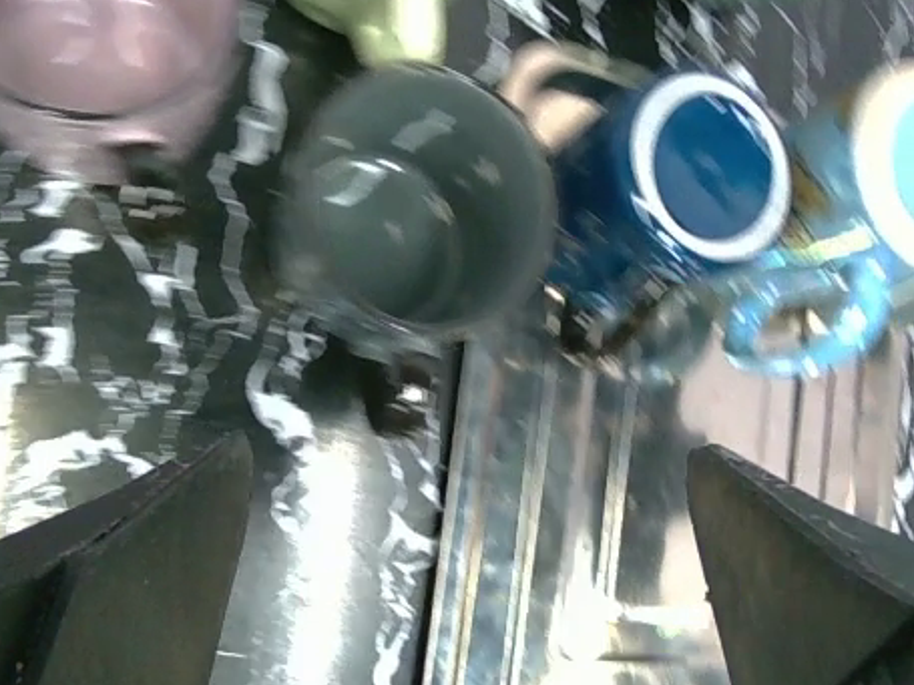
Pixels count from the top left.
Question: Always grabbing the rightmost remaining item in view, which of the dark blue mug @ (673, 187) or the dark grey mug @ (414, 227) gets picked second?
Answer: The dark grey mug.

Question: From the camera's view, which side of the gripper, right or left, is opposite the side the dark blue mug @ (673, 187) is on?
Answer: Left.

